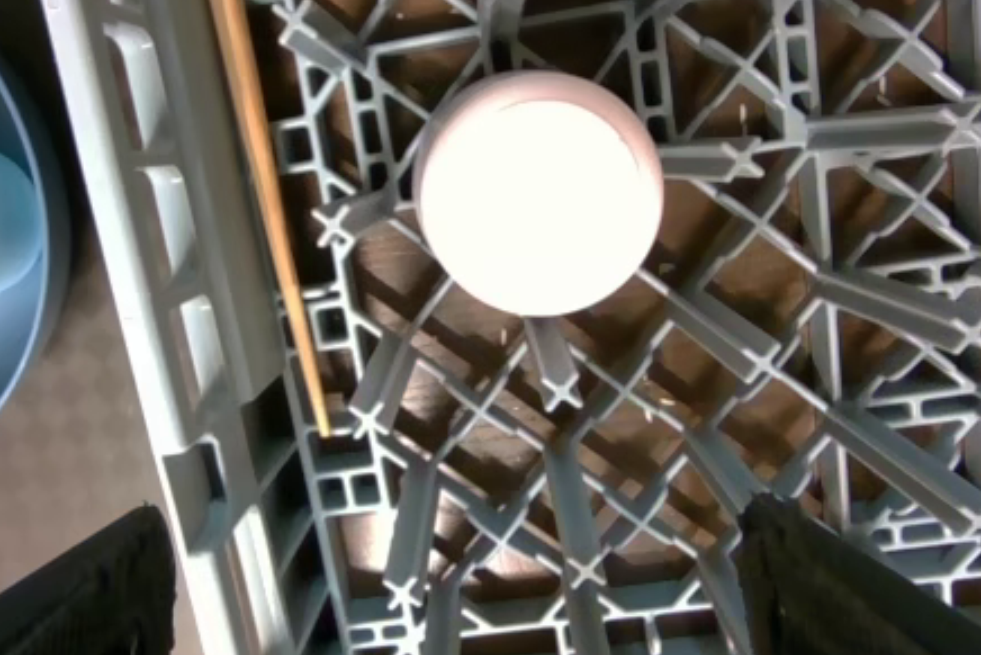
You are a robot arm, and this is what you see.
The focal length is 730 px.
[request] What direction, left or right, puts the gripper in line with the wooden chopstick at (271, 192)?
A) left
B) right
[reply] A
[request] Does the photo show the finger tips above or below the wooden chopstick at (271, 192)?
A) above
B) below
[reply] B
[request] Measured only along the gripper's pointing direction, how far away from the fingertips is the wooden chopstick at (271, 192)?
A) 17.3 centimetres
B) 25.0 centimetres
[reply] A
